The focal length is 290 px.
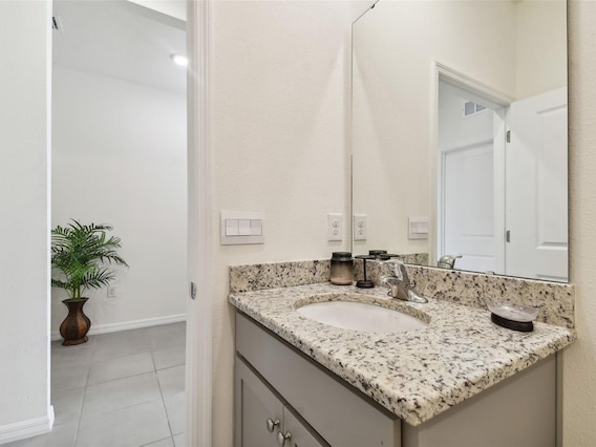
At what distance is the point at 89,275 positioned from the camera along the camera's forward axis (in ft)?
9.30

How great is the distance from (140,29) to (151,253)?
2.09 m

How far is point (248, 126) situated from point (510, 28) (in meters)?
0.82

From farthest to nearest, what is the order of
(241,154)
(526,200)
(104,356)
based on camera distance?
(104,356) > (241,154) > (526,200)

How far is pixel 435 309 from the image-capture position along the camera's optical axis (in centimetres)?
79

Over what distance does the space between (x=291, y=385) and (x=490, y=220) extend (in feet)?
2.33

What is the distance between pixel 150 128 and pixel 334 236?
2895mm

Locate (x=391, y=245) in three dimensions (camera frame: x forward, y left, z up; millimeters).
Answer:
(1142, -373, -85)

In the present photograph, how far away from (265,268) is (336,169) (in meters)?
0.51

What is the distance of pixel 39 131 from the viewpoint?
4.93 feet

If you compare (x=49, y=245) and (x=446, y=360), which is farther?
(x=49, y=245)

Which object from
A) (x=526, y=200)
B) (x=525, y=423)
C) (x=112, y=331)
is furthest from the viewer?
(x=112, y=331)

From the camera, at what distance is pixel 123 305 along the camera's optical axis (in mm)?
3102

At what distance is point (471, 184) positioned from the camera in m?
0.89

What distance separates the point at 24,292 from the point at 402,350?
1797 millimetres

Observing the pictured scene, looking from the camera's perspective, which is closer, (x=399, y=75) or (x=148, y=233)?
(x=399, y=75)

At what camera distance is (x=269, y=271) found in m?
1.05

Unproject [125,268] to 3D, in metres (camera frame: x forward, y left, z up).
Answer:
(3.14, 1.80, -0.47)

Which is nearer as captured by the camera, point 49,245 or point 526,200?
point 526,200

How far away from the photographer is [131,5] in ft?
5.48

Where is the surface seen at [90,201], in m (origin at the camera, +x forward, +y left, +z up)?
(2.97, 2.04, 0.21)

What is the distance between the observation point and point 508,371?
0.47m

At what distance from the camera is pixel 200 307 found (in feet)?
3.16
